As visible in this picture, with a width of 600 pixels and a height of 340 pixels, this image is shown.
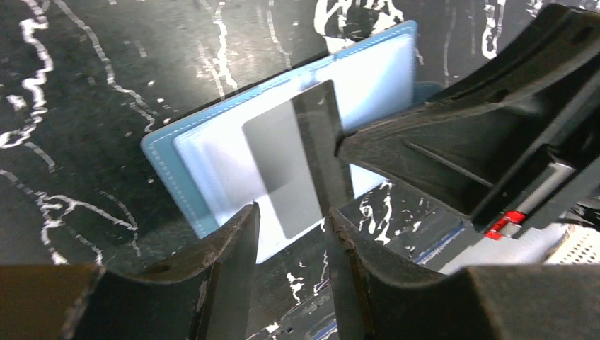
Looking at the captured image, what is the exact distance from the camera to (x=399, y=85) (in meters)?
0.180

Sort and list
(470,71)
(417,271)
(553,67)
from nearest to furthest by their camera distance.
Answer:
1. (417,271)
2. (553,67)
3. (470,71)

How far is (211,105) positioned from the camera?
13.8 cm

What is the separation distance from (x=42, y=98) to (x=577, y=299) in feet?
0.474

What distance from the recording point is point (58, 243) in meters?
0.131

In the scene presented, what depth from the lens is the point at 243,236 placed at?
108mm

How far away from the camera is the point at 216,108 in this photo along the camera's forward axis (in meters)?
0.137

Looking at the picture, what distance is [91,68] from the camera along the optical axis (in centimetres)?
10.9

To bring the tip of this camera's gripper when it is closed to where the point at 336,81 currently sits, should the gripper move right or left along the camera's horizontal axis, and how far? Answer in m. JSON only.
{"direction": "right", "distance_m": 0.024}

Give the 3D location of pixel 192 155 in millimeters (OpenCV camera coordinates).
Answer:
(-47, -8, 139)

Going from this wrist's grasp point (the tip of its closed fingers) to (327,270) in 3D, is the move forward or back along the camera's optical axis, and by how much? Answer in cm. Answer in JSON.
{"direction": "forward", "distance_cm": 10.4}

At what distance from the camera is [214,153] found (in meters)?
0.143

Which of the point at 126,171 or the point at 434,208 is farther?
the point at 434,208

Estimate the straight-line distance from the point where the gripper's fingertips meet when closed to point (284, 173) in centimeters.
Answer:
2.4

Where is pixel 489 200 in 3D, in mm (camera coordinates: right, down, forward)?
(98, 14, 152)

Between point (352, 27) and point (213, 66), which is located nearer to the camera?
point (213, 66)

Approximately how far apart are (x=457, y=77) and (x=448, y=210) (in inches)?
4.48

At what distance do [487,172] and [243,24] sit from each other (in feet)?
0.445

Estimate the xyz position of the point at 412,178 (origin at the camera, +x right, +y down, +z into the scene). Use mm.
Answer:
(66, 3, 170)

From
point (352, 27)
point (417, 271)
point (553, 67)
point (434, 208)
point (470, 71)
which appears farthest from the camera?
point (434, 208)

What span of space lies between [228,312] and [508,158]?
140 millimetres

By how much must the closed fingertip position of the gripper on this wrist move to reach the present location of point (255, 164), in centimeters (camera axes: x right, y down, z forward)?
(-1.7, -2.2, 0.7)

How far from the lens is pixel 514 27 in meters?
0.234

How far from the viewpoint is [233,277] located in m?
0.090

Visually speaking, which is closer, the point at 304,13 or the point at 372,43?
the point at 304,13

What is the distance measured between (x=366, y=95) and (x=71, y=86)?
0.137 metres

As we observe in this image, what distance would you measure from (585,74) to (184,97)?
16.0cm
